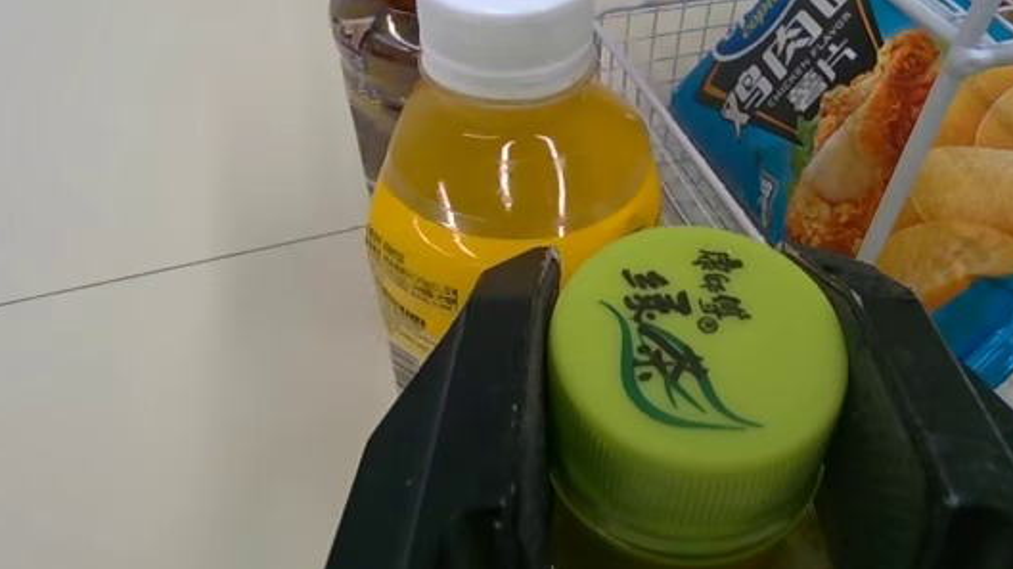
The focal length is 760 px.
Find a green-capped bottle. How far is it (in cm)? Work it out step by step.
Location: (699, 351)
Opposite edges: (554, 443), (826, 441)
Span in the image = sqrt((826 - 554)^2 + (443 - 441)^2) = 272 px
Real span: about 2.6 cm
Depth = focal length * real span / span in the image = 760 * 2.6 / 272 = 7.3 cm
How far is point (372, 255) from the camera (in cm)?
14.2
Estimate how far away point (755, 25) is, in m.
0.285
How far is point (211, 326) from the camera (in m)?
0.255
